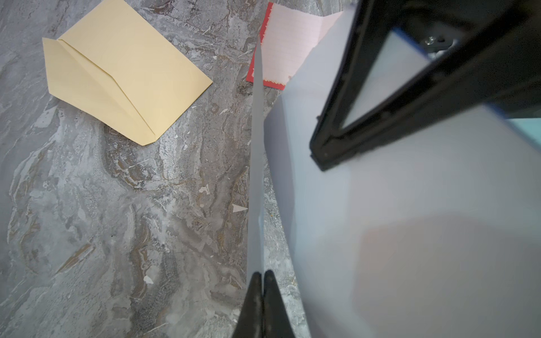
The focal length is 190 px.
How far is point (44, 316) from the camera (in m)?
0.218
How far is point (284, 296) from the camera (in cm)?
21.9
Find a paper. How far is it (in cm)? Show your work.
Location: (117, 71)
Endpoints: (82, 110), (155, 29)
Size in the image = √((155 - 82)² + (110 - 29)²) = 109 px
Physical size ≈ 14.8 cm
Distance = focal length · physical size / size in the image = 190 · 14.8 / 109 = 25.8 cm
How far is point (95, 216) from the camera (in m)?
0.237
